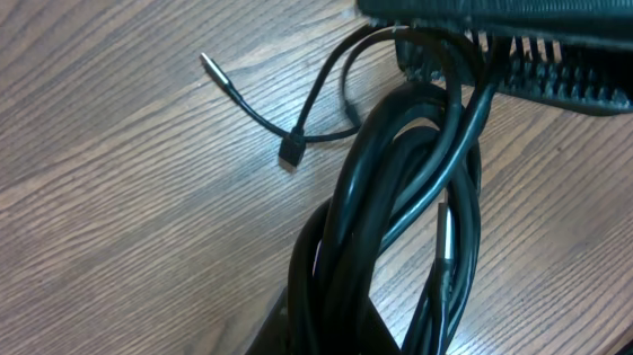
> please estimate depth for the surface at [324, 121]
285 millimeters
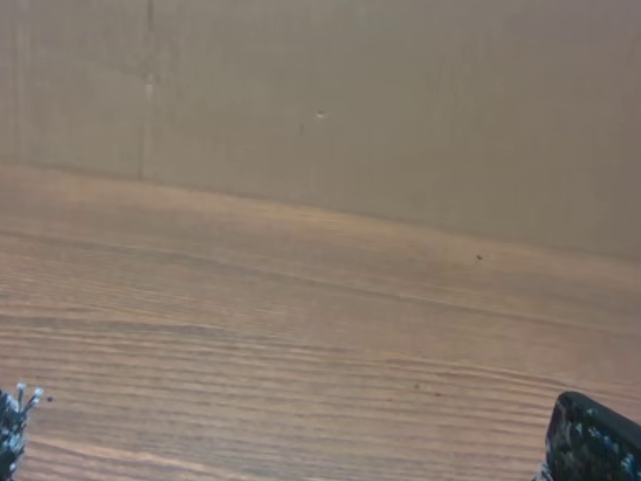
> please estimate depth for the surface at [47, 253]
449 millimeters
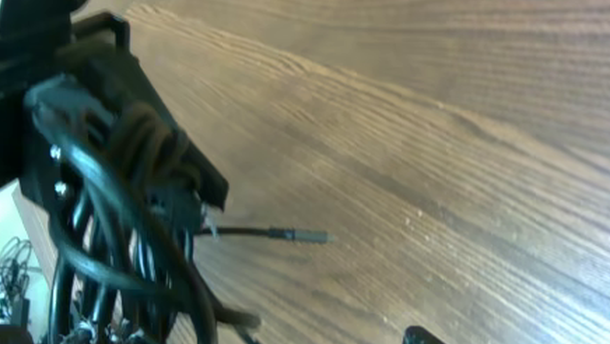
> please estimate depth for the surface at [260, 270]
400 millimeters
